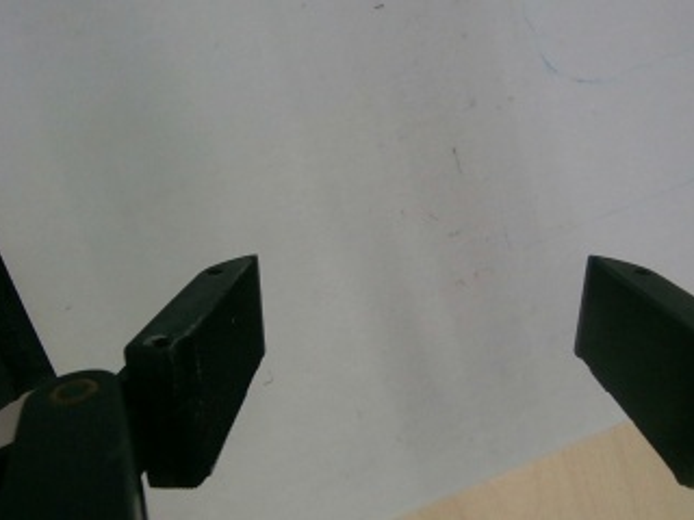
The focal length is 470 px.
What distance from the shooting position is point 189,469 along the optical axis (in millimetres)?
75

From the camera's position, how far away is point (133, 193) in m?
0.249

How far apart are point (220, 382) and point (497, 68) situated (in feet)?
0.769

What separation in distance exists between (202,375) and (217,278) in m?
0.023

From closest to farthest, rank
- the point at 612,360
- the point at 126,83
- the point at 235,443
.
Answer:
the point at 612,360 < the point at 126,83 < the point at 235,443

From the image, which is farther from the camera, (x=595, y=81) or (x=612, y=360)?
(x=595, y=81)

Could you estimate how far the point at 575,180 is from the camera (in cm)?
26.0

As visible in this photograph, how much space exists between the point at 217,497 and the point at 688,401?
256 mm

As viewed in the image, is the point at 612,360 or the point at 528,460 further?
the point at 528,460

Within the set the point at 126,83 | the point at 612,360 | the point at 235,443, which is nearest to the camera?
the point at 612,360

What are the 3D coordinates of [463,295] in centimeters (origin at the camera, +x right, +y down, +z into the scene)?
(6.6, 2.0, 26.2)

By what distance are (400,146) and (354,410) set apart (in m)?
0.149

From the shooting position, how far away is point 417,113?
251mm

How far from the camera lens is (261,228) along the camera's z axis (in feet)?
0.831

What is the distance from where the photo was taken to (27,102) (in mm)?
242

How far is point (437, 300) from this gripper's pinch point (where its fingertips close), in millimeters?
155

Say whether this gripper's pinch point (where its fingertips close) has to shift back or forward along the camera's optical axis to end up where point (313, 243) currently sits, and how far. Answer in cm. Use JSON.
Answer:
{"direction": "forward", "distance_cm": 14.4}

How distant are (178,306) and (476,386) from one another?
0.222 metres

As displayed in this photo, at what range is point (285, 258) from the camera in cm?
25.5

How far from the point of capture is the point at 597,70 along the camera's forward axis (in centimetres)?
25.4

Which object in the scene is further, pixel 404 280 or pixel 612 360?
pixel 404 280

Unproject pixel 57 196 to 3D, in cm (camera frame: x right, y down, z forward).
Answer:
(-14.6, -3.2, 24.7)

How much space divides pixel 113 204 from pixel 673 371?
0.250 meters

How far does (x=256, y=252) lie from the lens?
254 mm

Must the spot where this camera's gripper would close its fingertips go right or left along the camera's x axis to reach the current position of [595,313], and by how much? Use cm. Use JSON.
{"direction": "right", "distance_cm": 3.9}

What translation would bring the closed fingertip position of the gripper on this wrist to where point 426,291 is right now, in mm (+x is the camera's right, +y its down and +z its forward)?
(28, 11, 150)

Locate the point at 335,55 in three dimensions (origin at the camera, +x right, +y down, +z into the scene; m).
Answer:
(-0.006, -0.107, 0.246)
